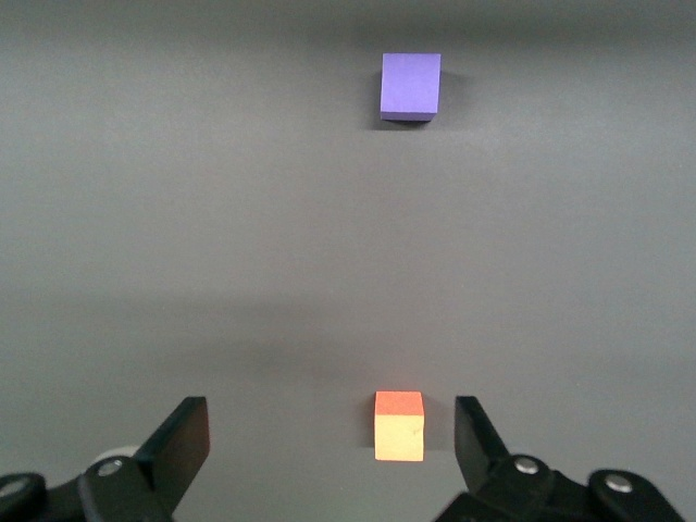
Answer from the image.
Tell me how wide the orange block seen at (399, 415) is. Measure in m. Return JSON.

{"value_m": 0.059}

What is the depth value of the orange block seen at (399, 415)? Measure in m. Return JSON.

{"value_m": 0.518}

